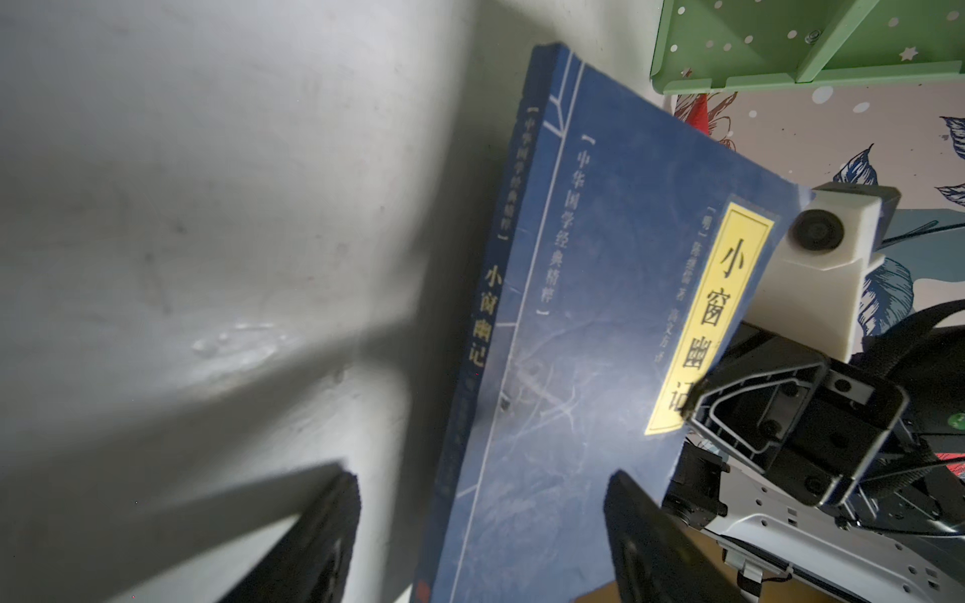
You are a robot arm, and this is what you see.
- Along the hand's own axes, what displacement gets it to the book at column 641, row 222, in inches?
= right 2.1; up 2.3; forward 1.7
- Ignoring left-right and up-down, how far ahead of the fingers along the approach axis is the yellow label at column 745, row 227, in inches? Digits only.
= 2.9
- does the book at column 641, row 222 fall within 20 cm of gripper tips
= Yes
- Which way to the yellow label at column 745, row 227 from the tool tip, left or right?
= right
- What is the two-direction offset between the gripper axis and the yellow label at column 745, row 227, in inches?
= right 4.3; up 1.9
